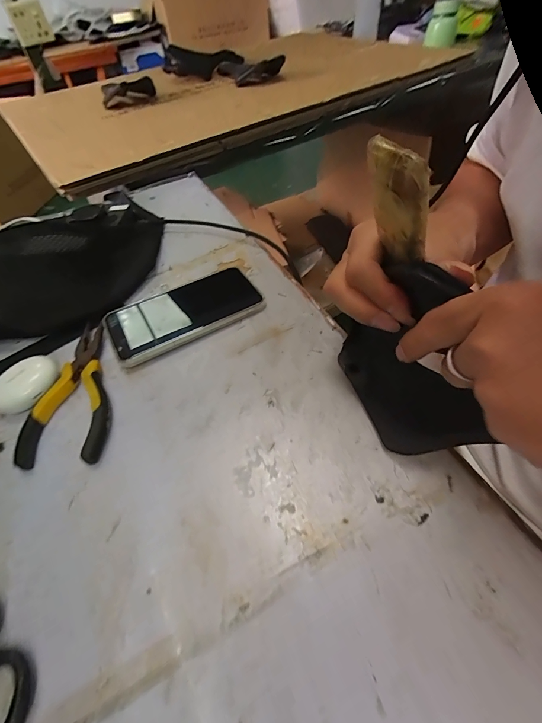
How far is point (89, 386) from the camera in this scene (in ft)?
0.983

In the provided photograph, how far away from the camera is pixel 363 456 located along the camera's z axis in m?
0.270

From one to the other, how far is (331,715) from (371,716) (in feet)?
0.066

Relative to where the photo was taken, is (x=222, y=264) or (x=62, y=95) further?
(x=62, y=95)

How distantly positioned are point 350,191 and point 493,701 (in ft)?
5.585

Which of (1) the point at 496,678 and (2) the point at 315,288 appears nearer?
(1) the point at 496,678

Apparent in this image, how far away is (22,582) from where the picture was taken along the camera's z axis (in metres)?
0.229

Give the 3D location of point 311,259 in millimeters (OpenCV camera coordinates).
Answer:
(146, -379, 1226)

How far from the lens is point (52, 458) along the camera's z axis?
27.6 cm

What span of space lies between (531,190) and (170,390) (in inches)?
13.75

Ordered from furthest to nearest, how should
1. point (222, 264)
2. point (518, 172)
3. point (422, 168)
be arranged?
point (222, 264) > point (518, 172) > point (422, 168)

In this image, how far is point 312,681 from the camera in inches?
7.83

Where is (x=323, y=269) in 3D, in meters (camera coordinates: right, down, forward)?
(0.212, -0.384, 1.382)

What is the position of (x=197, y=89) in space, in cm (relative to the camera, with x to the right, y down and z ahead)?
(-19.3, -70.8, 82.3)

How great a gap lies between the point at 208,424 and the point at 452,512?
0.189 meters

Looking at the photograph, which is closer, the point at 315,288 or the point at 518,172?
the point at 518,172

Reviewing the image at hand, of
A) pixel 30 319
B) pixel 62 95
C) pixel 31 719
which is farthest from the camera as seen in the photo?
pixel 62 95

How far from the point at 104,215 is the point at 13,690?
45.7cm

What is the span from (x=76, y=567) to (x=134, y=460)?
75 mm

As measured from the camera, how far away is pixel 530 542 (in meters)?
0.235

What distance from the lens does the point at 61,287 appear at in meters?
0.364

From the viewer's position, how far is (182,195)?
1.773 feet

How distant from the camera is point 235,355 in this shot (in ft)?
1.089
